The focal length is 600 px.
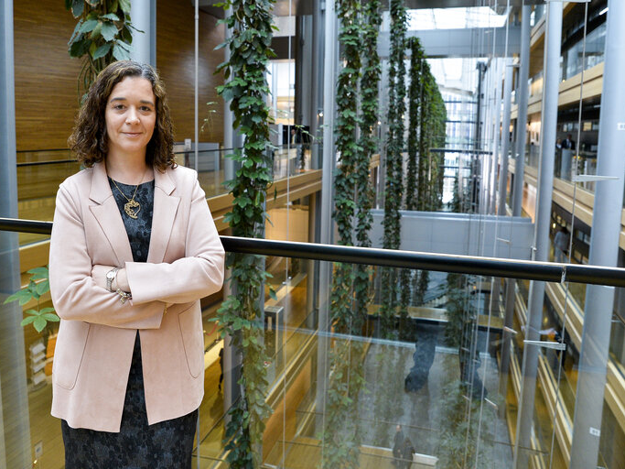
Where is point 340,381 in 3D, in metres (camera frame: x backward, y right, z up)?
(-2.27, 0.11, -0.55)

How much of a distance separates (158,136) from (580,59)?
15.9 feet

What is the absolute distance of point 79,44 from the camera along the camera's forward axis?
3.04m

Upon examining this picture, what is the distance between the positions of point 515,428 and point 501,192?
6650 mm

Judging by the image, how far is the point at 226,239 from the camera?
6.09ft

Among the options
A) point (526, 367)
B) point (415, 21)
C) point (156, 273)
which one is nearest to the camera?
point (156, 273)

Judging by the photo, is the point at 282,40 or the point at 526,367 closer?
the point at 526,367

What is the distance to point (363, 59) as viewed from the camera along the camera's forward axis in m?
9.86

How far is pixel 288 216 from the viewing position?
9340mm

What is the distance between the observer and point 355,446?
2139 millimetres

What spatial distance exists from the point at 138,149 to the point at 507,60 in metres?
6.72

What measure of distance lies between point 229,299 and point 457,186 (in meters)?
8.82

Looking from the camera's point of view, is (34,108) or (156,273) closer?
(156,273)

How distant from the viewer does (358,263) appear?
5.64 ft

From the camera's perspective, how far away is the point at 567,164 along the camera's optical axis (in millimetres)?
5535

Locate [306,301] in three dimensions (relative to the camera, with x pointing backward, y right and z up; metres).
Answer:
(-2.55, -0.03, -0.29)

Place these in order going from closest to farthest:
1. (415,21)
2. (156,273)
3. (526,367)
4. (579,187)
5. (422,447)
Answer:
(156,273) → (422,447) → (526,367) → (579,187) → (415,21)

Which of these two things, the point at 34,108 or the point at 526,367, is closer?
the point at 526,367

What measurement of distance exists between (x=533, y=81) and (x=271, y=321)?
5342mm

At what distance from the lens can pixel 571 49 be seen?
5.59 meters

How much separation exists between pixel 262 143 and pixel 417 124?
262 inches

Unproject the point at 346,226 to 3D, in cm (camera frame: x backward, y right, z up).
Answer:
(-893, 50, 12)

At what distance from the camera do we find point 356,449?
2.12m
